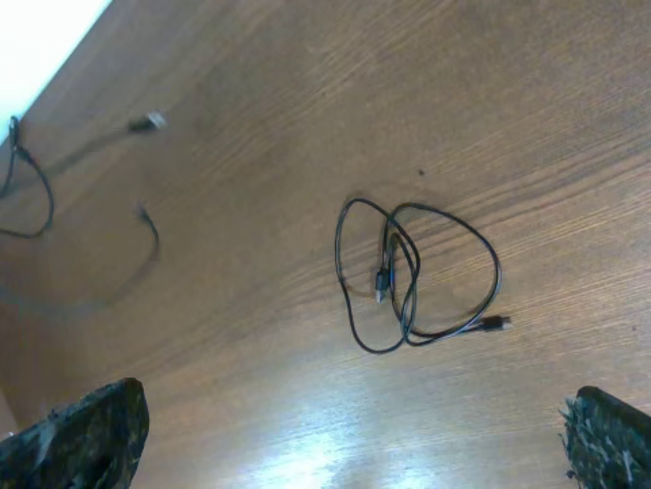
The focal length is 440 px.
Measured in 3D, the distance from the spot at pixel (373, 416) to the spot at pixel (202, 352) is 0.239 meters.
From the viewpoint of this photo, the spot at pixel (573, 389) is 0.343 meters away.
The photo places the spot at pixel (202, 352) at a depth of 0.570 meters.
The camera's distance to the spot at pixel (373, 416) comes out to 0.452 meters.
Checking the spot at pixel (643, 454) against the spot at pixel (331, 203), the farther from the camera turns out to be the spot at pixel (331, 203).
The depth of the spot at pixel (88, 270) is 0.662 meters.
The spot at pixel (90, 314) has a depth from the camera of 0.685 meters.
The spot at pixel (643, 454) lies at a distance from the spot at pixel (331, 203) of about 0.372 meters.
